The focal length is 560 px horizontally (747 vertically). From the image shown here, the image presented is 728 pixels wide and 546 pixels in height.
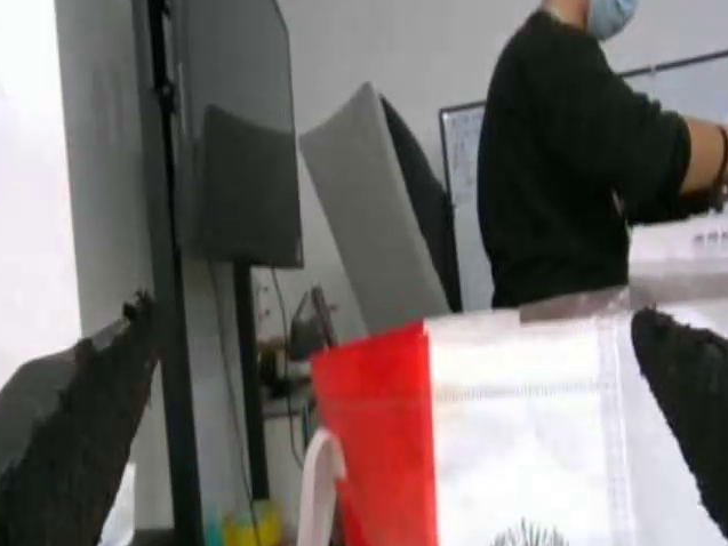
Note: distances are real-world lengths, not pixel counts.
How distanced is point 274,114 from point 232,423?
596 millimetres

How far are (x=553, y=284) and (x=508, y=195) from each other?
182 millimetres

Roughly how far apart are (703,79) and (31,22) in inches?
110.48

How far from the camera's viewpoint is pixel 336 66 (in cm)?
298.5

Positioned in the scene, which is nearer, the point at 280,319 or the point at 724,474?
the point at 724,474

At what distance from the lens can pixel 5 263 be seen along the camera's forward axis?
87.9 centimetres

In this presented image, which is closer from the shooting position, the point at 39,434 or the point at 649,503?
the point at 39,434

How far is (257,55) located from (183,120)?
503 millimetres

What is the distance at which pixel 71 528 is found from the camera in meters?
0.08

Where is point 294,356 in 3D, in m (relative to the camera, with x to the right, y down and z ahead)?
(-0.326, 0.295, 2.562)

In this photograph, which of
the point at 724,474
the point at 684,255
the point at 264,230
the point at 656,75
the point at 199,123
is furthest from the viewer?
the point at 656,75

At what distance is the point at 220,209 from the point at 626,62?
259.9cm

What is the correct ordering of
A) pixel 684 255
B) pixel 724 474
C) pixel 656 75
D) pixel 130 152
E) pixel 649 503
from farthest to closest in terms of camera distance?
pixel 656 75
pixel 130 152
pixel 684 255
pixel 649 503
pixel 724 474

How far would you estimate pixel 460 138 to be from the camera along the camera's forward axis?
265.1 cm

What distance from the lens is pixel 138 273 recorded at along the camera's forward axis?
41.73 inches

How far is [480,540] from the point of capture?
28.1 cm

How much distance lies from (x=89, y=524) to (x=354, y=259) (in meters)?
2.01

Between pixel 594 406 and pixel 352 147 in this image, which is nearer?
pixel 594 406

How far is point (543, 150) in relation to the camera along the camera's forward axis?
123.1 centimetres

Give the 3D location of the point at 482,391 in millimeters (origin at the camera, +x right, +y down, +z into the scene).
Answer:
(63, 47, 293)

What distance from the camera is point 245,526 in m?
1.07

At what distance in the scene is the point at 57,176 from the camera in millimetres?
877

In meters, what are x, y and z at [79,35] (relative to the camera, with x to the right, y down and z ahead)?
(-0.483, -0.301, 0.943)
